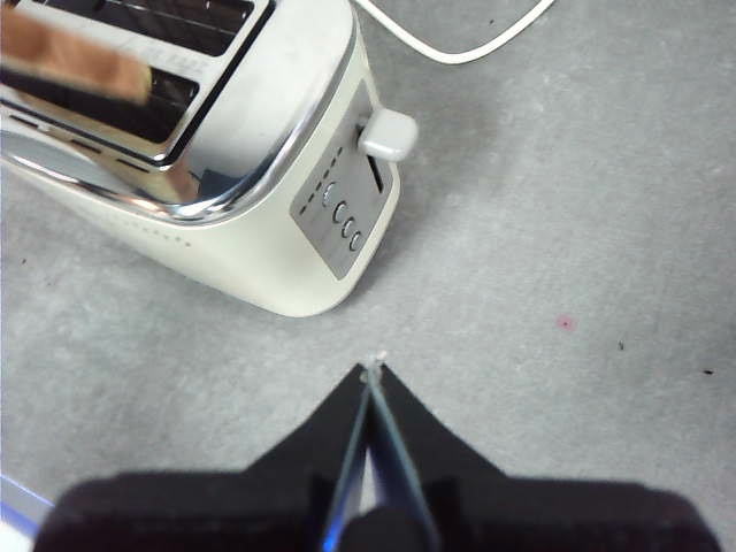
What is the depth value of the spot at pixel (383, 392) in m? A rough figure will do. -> ~0.11 metres
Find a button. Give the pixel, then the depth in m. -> (388, 136), 0.28 metres
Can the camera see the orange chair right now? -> Nope
